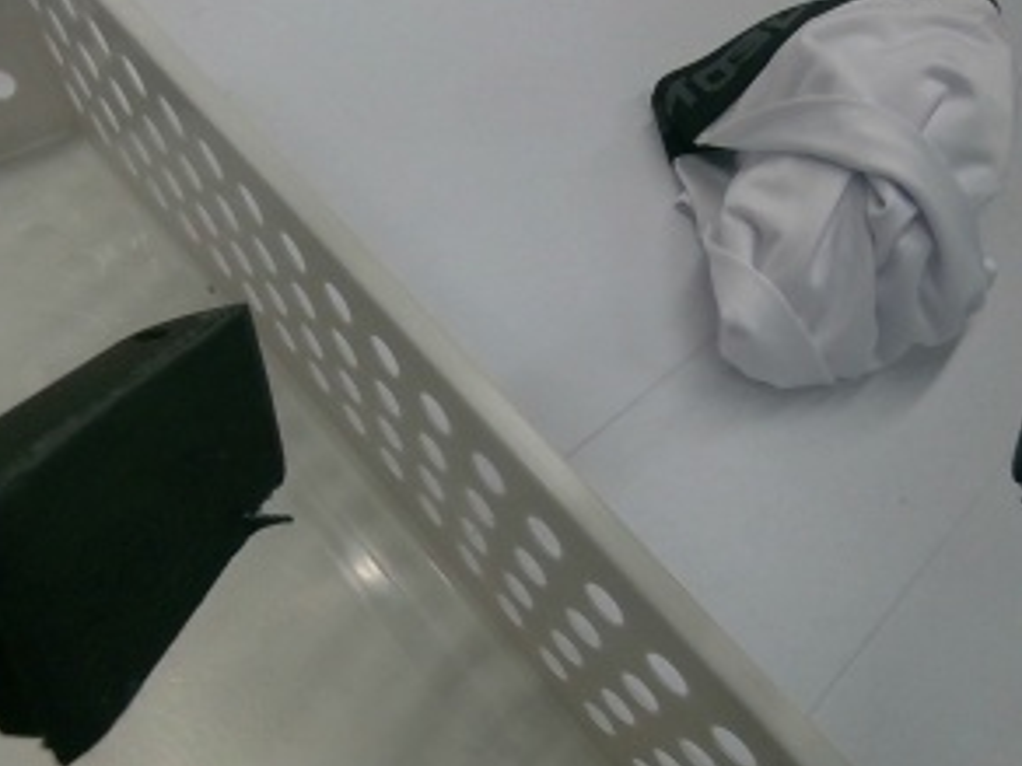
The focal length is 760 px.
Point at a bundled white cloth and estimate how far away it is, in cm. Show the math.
Pixel: (834, 124)
Endpoints: (698, 227), (1008, 142)
Size in pixels = √((1008 − 698)² + (227 − 142)²) = 321 px
True size ≈ 9.5 cm
Distance from the camera = focal length × true size / size in pixels = 760 × 9.5 / 321 = 22.5 cm
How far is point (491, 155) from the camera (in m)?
0.27
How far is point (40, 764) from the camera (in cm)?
16.0
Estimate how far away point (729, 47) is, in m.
0.28
